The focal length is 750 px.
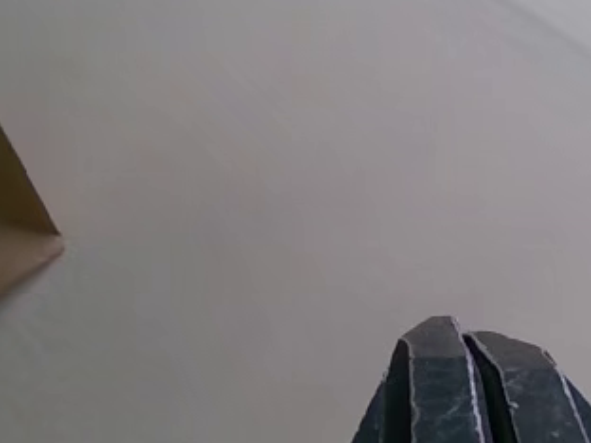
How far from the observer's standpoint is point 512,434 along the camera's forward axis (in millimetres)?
66

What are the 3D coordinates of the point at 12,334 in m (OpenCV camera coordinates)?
(-0.067, 0.027, 0.187)

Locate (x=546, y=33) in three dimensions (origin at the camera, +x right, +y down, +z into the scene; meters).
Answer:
(0.085, -0.064, 0.248)

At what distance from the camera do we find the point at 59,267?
0.645 feet

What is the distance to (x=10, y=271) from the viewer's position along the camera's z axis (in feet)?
0.641

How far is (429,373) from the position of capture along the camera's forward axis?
0.075 m

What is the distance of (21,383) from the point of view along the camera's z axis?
0.180 meters

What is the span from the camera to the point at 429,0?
0.828ft

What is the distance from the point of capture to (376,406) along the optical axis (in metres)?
0.074

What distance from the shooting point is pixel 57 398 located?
0.582 ft

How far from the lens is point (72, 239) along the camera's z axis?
0.201 m
